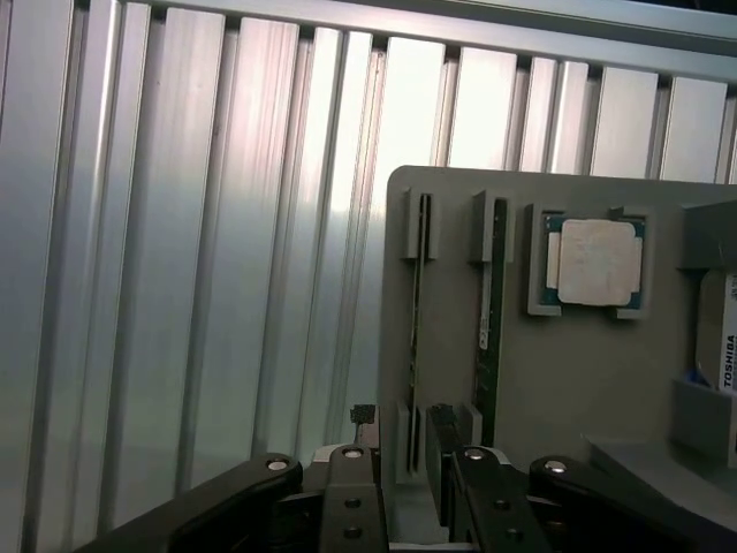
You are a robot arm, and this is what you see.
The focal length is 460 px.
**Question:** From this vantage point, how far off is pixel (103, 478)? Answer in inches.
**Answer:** Pixel (103, 478) sits about 9.7 in away.

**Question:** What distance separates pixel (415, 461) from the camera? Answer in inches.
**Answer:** Roughly 8.8 in.

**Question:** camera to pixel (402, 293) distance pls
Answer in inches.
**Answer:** About 9.5 in.

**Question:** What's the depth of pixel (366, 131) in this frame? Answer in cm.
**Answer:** Its depth is about 24.7 cm.

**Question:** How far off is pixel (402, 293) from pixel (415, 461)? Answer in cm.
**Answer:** That's roughly 8.5 cm.

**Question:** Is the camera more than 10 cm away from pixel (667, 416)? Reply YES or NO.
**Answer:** YES

